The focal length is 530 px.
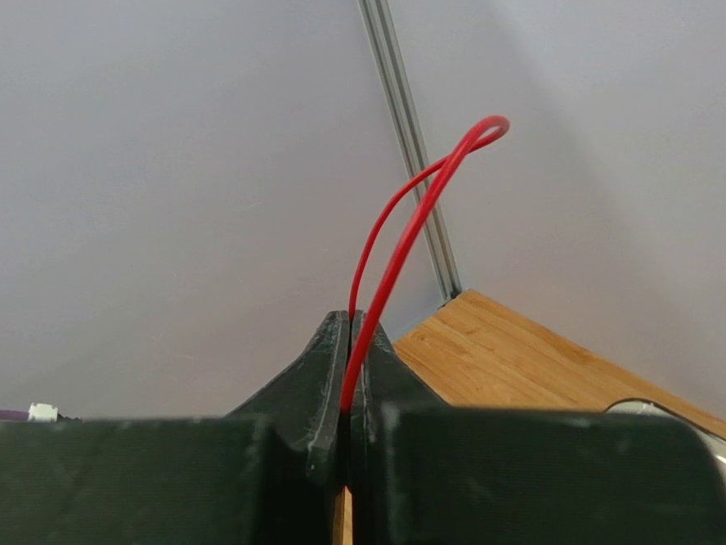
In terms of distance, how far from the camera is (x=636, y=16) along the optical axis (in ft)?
1.634

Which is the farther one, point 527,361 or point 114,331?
point 527,361

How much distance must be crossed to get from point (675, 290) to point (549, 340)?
10.69 inches

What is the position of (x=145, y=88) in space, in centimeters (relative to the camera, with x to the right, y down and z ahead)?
(-28.9, -24.4, 68.5)

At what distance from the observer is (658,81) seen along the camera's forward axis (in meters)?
0.514

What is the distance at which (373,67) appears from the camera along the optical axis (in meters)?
0.847

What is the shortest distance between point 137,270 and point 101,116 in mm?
220

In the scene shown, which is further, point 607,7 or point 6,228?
point 6,228

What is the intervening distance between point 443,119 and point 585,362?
0.437m

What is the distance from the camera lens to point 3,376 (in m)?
0.713

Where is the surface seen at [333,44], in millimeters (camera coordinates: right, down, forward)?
(-45, -350, 801)

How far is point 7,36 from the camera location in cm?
59.0

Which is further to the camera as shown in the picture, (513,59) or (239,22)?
(239,22)

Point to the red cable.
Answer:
[414, 228]

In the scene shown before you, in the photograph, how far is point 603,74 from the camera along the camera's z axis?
0.557m

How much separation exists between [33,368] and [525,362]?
739mm

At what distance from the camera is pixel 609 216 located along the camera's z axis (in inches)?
25.75

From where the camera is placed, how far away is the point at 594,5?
52.7cm
